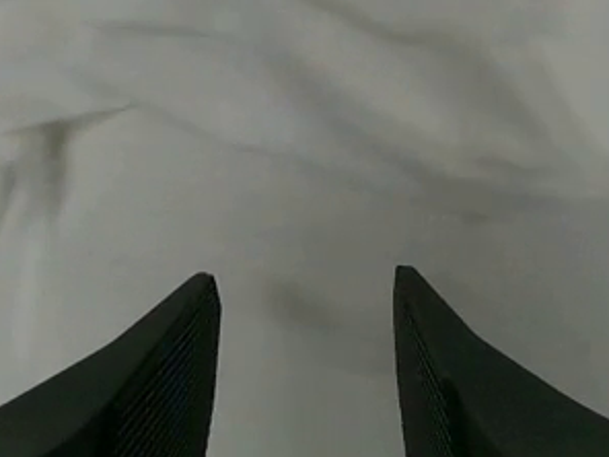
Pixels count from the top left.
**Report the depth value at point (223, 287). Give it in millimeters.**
That's 198 mm.

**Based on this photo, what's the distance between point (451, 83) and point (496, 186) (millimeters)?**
Approximately 23 mm.

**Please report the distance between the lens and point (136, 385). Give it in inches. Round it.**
Roughly 4 in.

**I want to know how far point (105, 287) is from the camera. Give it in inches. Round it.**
That's 8 in.

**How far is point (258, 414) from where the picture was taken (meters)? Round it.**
0.20 m, roughly.

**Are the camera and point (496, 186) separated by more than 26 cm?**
no

